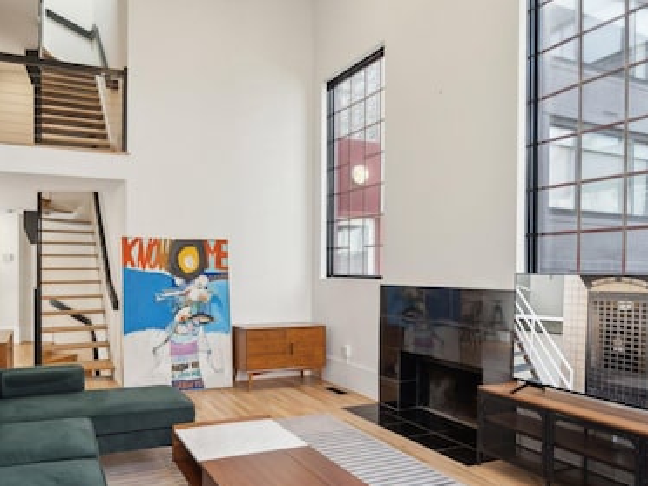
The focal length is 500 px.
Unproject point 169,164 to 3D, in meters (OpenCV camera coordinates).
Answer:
(-1.78, -0.89, 5.51)

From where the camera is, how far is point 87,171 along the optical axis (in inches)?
197

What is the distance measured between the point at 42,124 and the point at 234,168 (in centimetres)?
237

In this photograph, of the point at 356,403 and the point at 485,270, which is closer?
the point at 485,270

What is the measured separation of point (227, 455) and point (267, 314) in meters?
3.60

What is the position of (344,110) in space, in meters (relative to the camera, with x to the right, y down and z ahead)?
(0.20, -1.63, 6.36)

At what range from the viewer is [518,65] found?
4.12 m

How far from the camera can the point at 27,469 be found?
2.06m

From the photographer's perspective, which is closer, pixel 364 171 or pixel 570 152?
pixel 570 152

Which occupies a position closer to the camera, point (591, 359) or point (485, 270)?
point (591, 359)

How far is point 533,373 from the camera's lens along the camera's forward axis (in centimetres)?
351

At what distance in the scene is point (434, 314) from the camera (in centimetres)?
462

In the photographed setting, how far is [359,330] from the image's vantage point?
5609mm

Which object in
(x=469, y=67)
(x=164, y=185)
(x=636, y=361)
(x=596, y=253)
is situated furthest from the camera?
(x=164, y=185)

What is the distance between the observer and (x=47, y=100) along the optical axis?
611 centimetres

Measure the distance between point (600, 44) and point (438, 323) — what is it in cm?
236

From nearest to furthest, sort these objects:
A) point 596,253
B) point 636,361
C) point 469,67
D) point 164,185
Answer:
point 636,361 < point 596,253 < point 469,67 < point 164,185

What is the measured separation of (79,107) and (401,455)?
561cm

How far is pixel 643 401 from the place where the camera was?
115 inches

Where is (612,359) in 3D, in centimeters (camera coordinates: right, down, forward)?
(161, 68, 308)

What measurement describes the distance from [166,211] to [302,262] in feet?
6.19

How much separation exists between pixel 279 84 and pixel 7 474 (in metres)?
5.43

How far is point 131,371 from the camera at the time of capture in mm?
5051
